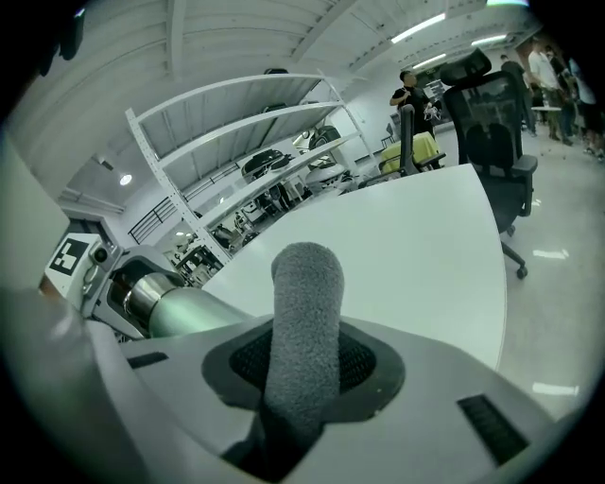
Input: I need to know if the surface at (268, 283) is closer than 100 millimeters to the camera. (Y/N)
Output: N.
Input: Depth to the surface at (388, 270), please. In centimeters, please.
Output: Approx. 13.9 centimeters.
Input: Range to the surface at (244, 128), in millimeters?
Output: Approx. 844 millimeters.
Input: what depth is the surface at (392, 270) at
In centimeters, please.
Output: Approx. 13.6 centimeters.
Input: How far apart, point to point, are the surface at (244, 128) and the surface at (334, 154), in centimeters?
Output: Approx. 155.6 centimeters.
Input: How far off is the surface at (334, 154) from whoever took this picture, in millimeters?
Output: Approx. 1996 millimeters.
